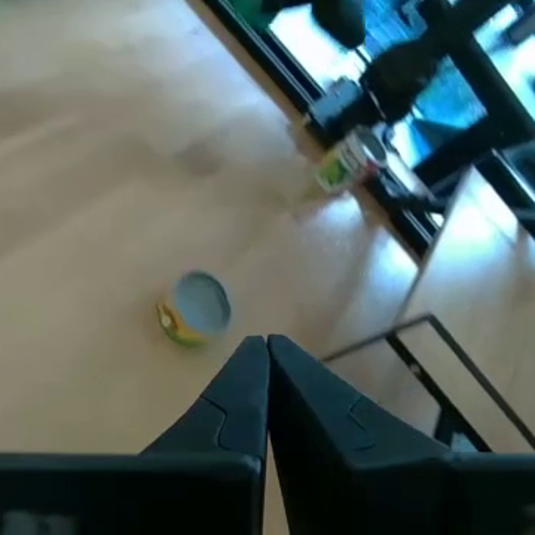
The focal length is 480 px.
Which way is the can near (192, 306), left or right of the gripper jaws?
left
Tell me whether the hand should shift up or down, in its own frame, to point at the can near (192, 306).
down
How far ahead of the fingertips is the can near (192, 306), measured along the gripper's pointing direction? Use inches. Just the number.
12.1
